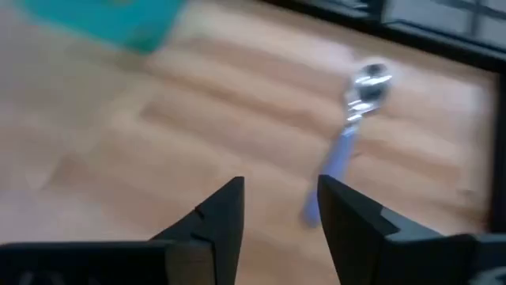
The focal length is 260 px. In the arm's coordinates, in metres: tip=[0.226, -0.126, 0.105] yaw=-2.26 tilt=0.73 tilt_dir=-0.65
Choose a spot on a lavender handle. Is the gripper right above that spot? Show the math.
Lavender handle: pixel (337, 157)
Going straight down, the gripper lands at: (274, 215)
Offset right in the picture: about 0.059 m
Offset up in the picture: about 0.053 m
Picture right, in the arm's axes = (cos(yaw), sin(yaw)) = (cos(-2.26), sin(-2.26)) = (-0.636, -0.772)
Picture up, in the arm's axes = (-sin(yaw), cos(yaw)) = (0.772, -0.636)
Move = offset right * picture right + offset up * picture up = 0.059 * (-0.636, -0.772) + 0.053 * (0.772, -0.636) = (0.003, -0.079) m
Goal = tip + move = (0.226, -0.126) + (0.003, -0.079) = (0.229, -0.205) m
Distance to move = sqrt(0.003^2 + (-0.079)^2) = 0.079 m
Lined up (within 0.02 m)? 0.079 >= 0.02, so no
